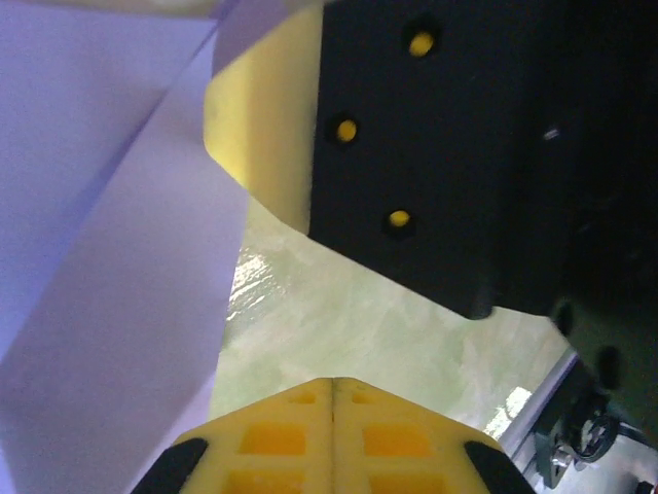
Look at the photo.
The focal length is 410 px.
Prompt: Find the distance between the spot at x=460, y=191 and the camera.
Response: 2.4 in

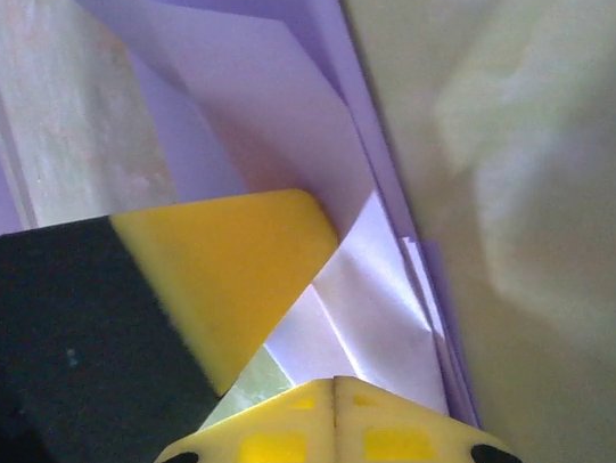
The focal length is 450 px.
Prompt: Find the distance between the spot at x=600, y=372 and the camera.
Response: 2.5 in

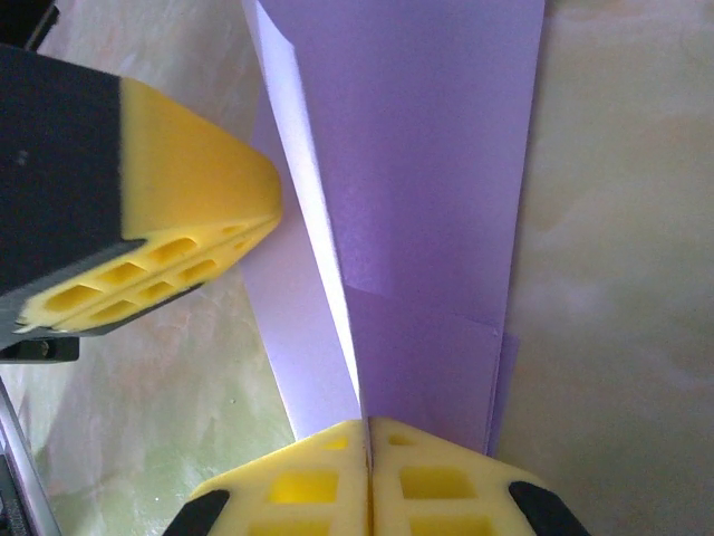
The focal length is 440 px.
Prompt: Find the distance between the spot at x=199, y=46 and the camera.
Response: 7.1 in

